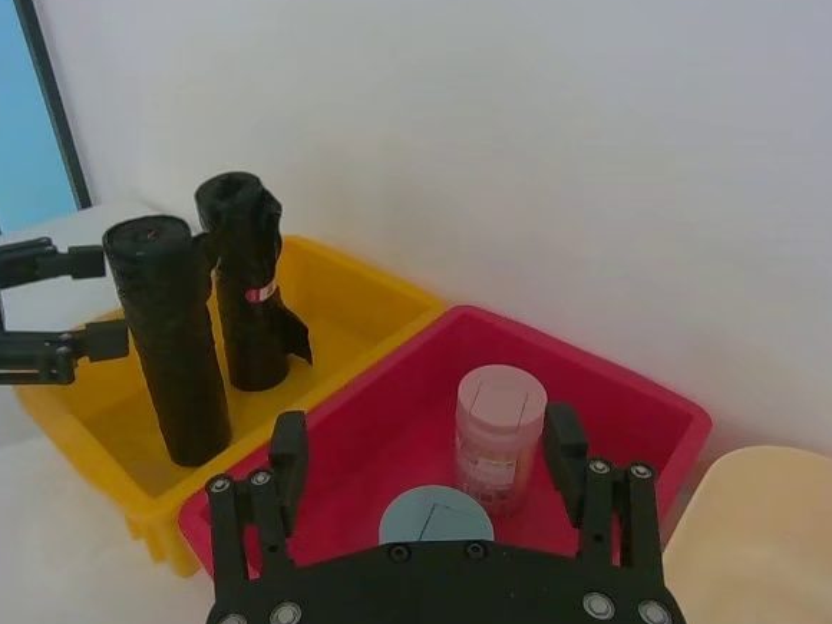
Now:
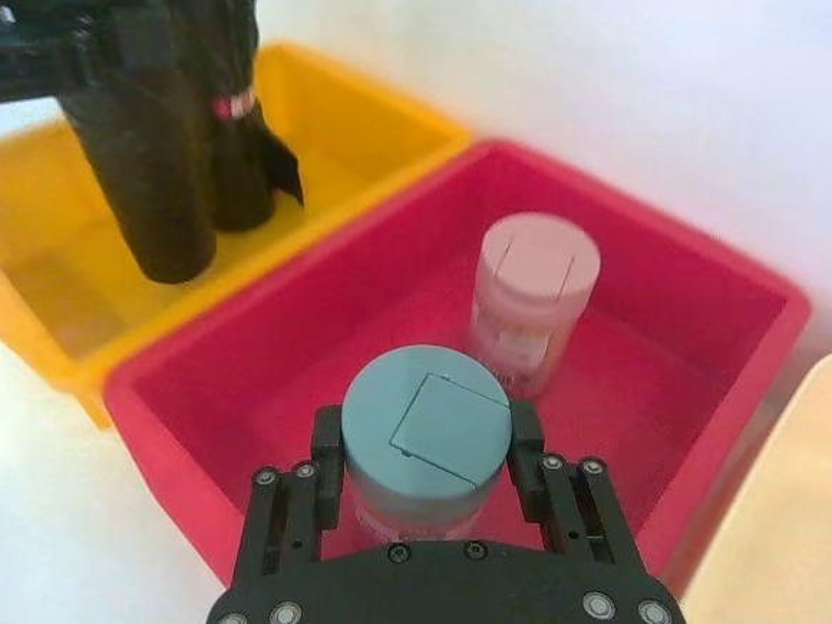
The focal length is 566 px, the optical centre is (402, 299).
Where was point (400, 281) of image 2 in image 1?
[396, 423]
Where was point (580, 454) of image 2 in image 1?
hidden
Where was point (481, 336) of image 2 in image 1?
[463, 463]
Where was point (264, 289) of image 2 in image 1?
hidden
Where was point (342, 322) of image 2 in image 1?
[351, 459]
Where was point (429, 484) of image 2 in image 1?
hidden
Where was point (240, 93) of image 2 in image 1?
[267, 285]
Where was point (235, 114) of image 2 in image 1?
[262, 298]
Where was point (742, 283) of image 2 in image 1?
[659, 406]
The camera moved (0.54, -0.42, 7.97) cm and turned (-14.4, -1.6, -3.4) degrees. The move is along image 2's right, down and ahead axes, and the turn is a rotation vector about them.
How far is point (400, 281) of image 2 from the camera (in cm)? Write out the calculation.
Same point in image 1: (396, 423)
Lens distortion: small
With the camera's turn undone = (396, 423) rotated by (14.4, 1.6, 3.4) degrees = (409, 279)
Parallax in x = 409 - 400 = 9 px, too small to triangulate
Depth ≈ 30.5 cm
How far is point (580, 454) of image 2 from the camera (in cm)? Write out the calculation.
Same point in image 1: hidden, so can't triangulate
Depth ≈ 25.9 cm
